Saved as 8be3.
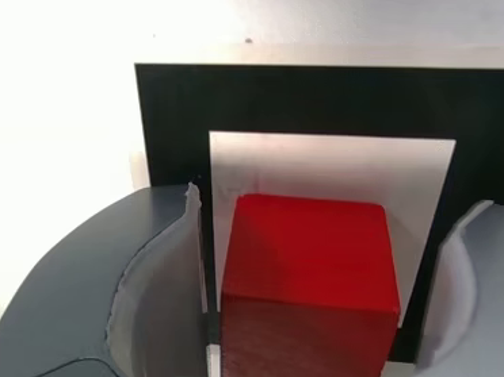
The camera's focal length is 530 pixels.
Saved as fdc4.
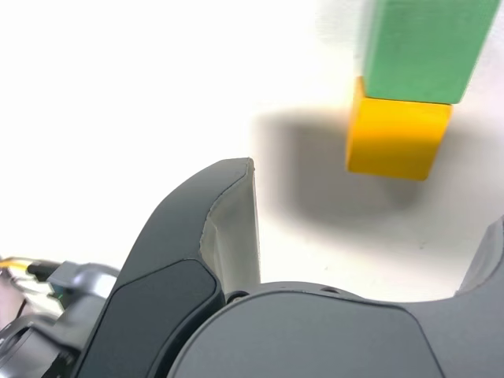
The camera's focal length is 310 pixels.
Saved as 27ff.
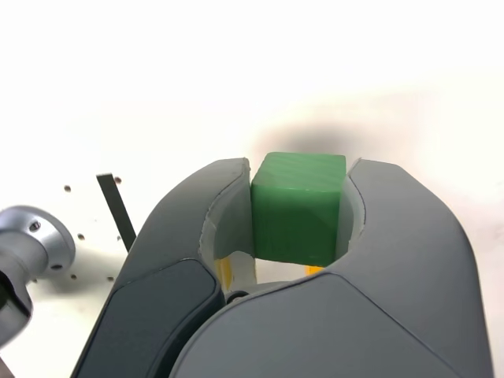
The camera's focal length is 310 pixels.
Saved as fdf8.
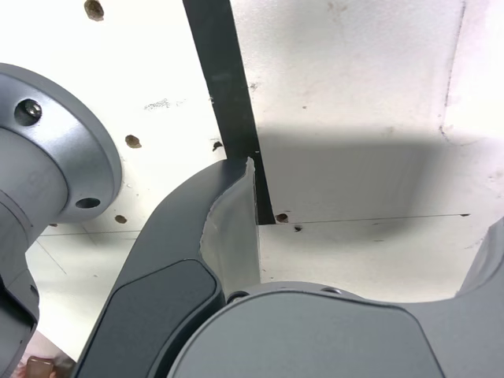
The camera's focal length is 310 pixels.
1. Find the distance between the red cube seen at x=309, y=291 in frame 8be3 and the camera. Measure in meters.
Roughly 0.119m from the viewpoint.
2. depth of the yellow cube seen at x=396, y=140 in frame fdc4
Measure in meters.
Depth: 0.145m.
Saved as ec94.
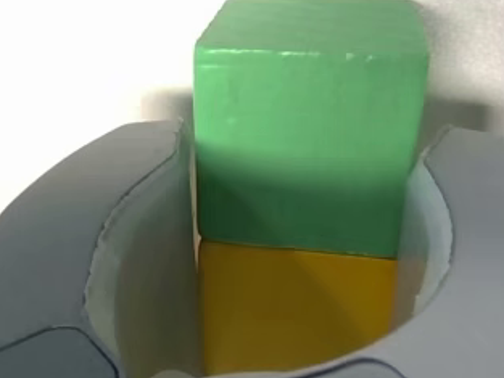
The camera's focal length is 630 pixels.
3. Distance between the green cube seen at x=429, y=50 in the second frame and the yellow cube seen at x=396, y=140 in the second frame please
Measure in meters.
roughly 0.040m
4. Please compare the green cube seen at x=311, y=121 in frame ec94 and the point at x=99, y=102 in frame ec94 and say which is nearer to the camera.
The green cube seen at x=311, y=121 in frame ec94, it seems.
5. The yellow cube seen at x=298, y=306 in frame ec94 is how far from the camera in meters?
Approximately 0.123m.
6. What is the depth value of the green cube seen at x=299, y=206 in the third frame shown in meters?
I'd say 0.119m.
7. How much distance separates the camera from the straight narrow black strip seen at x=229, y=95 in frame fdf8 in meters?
About 0.153m from the camera.
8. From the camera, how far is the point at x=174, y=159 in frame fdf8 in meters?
Maybe 0.181m.
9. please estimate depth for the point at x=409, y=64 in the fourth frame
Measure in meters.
0.135m, roughly.
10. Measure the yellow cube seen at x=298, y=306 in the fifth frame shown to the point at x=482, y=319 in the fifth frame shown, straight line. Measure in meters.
roughly 0.057m
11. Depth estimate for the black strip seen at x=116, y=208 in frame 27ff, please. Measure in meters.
Roughly 0.363m from the viewpoint.
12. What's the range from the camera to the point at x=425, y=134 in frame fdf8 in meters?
I'd say 0.155m.
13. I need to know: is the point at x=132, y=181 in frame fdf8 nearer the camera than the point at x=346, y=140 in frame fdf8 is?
no
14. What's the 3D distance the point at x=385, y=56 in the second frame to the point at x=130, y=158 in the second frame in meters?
Roughly 0.196m.
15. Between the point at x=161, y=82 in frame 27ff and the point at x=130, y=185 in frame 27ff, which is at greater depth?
My answer is the point at x=130, y=185 in frame 27ff.
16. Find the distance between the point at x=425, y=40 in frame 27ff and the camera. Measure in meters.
It's about 0.273m away.
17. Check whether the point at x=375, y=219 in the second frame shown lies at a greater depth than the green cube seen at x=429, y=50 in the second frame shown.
yes
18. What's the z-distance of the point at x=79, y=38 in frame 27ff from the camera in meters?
0.288m, roughly.
